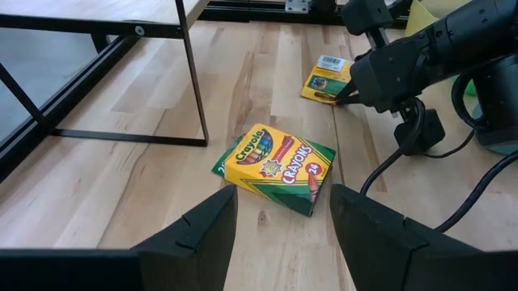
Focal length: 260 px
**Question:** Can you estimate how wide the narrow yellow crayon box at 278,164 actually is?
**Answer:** It measures about 95 mm.

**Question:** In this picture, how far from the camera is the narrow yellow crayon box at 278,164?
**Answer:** The camera is 264 mm from the narrow yellow crayon box at 278,164.

